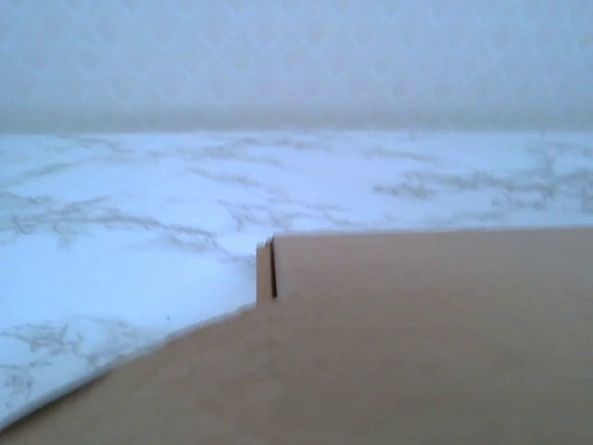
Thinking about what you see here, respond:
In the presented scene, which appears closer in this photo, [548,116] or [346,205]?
[346,205]

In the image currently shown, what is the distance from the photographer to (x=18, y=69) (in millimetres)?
457

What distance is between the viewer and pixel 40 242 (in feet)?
0.93

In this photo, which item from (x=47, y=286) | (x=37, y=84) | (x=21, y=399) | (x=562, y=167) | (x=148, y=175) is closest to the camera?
(x=21, y=399)

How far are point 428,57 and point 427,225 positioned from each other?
294mm

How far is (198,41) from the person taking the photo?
0.46 m

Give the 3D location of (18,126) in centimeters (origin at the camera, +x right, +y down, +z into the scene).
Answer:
(-37.7, -12.9, 48.9)

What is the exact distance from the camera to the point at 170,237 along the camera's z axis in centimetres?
29.4

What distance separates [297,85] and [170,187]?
24.1 centimetres

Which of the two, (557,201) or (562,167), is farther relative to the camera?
(562,167)

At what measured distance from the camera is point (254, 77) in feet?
1.60

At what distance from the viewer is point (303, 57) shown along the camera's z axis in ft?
1.57

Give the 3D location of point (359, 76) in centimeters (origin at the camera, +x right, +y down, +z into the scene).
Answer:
(8.9, -19.9, 49.9)

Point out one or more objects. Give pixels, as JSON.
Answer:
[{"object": "cardboard", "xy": [417, 334]}]

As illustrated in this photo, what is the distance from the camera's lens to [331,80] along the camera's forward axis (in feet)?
1.63

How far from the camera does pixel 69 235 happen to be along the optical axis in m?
0.29

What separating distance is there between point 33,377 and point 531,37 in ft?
2.11

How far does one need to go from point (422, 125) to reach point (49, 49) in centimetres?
51.1
